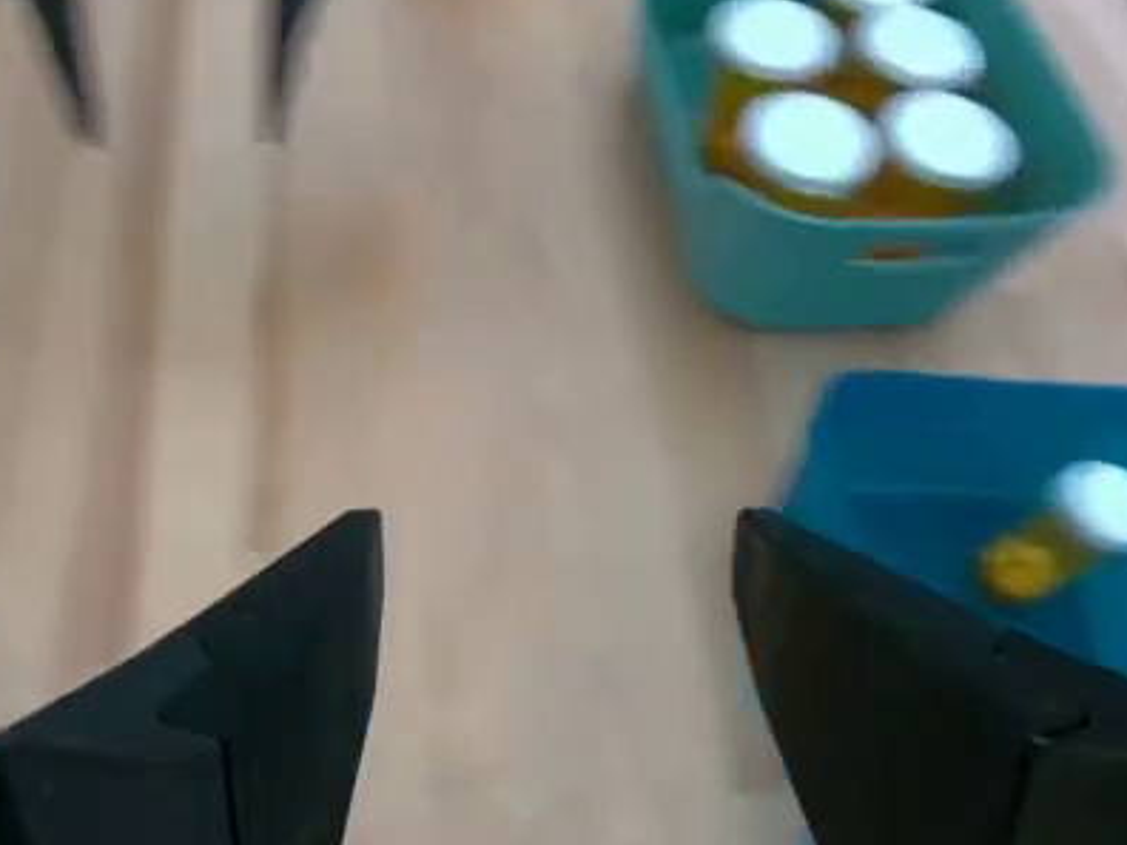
> Can you tell how far the white cap located at 954,143 is from the camera (centimeters)? Tell me briefly.
The camera is 33.6 centimetres from the white cap located at 954,143.
> Would the white cap located at 954,143 make it through a 8 centimetres-wide passage? (Y/N)
Y
> Depth of the blue bin located at 934,450 from the viewer (centimeters)? Tell me briefly.
Estimated at 31.3 centimetres.
> What's the distance to the teal bin located at 784,268 from the camera position (centimeters)? Tell me briefly.
Roughly 32.7 centimetres from the viewpoint.
